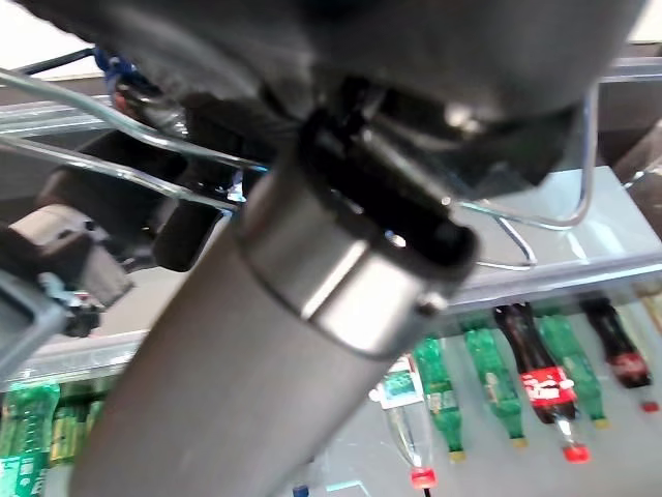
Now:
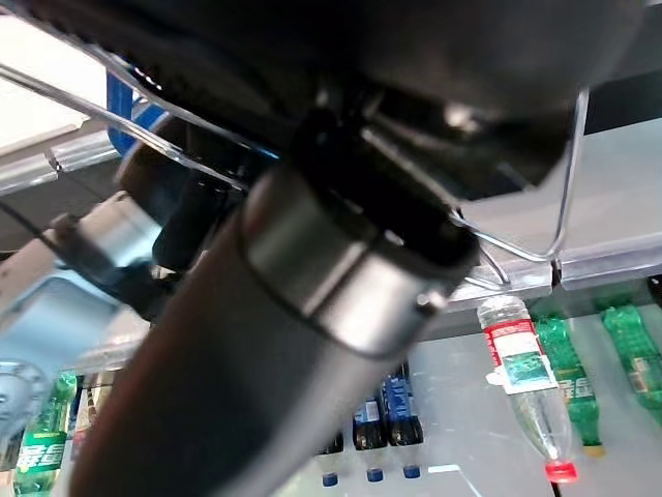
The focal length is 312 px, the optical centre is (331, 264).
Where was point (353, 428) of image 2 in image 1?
hidden
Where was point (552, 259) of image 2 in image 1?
hidden
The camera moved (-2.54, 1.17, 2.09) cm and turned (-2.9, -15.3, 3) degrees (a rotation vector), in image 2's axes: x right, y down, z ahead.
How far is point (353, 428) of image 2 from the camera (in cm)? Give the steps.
Match in image 1: hidden, so can't triangulate
Depth: about 62.1 cm
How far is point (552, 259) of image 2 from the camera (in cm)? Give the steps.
Match in image 1: hidden, so can't triangulate
Depth: about 40.2 cm
